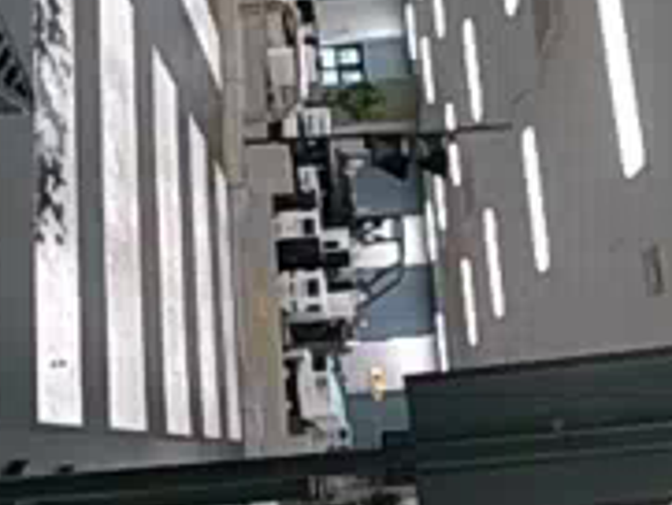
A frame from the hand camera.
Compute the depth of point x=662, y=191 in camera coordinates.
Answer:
168.6 inches or so.
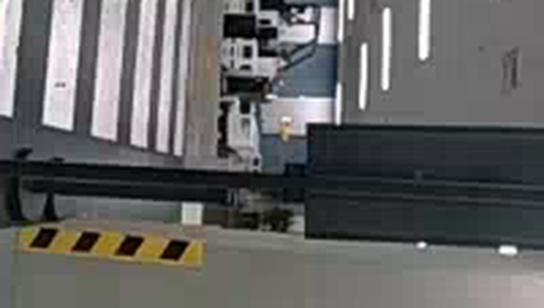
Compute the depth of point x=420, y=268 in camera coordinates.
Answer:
95.1 inches or so.
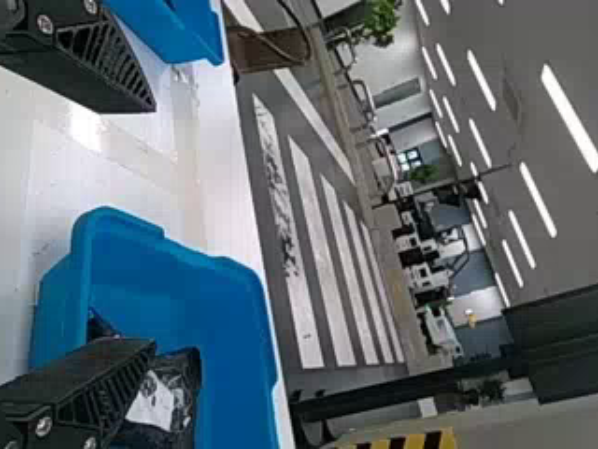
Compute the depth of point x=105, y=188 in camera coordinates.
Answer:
15.3 inches or so.
